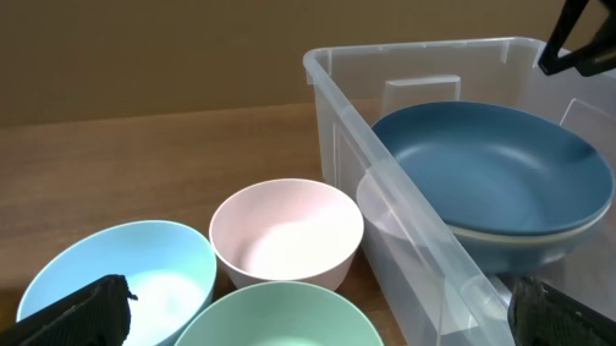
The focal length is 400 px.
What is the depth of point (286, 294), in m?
0.254
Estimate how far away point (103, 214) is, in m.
0.392
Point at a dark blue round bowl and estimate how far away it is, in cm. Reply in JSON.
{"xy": [510, 176], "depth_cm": 39.3}
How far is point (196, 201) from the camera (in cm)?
41.0
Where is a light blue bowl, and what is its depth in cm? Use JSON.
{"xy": [157, 252], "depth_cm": 31.4}
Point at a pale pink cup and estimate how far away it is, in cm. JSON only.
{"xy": [287, 226], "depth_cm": 36.0}
